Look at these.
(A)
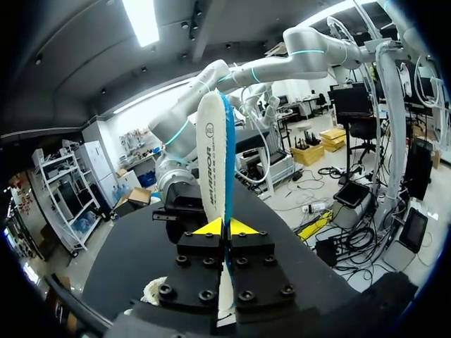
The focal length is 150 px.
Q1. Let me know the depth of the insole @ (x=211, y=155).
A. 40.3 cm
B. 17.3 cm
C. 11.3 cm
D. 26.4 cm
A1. C

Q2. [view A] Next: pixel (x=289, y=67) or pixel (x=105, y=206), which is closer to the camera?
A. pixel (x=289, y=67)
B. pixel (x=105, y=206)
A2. A

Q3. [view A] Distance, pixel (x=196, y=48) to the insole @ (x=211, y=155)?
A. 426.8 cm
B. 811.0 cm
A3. A

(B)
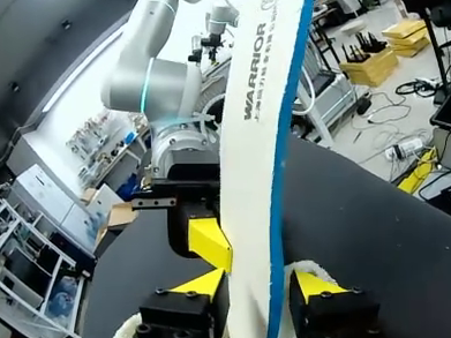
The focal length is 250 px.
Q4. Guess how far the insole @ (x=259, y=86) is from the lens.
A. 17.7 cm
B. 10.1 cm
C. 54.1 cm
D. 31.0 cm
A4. B

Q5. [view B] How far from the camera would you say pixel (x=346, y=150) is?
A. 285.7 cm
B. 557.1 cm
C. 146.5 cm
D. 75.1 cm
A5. C

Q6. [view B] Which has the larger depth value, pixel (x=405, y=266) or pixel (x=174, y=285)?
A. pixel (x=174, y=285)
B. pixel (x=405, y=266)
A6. A

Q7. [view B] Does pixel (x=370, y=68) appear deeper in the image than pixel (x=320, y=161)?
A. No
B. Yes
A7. B

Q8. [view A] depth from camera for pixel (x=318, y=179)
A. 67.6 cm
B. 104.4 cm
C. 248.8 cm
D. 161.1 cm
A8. D

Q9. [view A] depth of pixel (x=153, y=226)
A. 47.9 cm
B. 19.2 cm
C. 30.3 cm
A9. A

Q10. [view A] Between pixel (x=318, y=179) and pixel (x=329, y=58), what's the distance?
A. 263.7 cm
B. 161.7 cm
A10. B

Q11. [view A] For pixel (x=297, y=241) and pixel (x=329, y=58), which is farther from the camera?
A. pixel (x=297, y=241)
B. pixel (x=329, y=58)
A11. B

